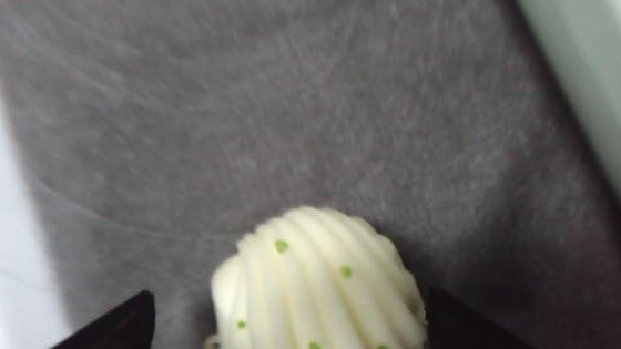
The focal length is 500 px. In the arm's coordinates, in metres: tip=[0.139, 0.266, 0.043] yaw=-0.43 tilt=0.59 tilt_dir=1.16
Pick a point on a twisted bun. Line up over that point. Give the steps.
Twisted bun: at (315, 338)
Where the gripper would land: (294, 306)
Offset right in the picture ≈ 0.005 m
Offset up in the picture ≈ -0.006 m
Picture right, in the arm's axes = (cos(yaw), sin(yaw)) = (cos(-0.43), sin(-0.43)) = (0.909, -0.417)
Picture up, in the arm's axes = (-sin(yaw), cos(yaw)) = (0.417, 0.909)
Move = offset right * picture right + offset up * picture up = 0.005 * (0.909, -0.417) + (-0.006) * (0.417, 0.909) = (0.002, -0.008) m
Target = tip + move = (0.139, 0.266) + (0.002, -0.008) = (0.141, 0.258) m
Length of the move = sqrt(0.002^2 + (-0.008)^2) = 0.008 m
Already lined up (within 0.02 m)? 0.008 < 0.02, so yes
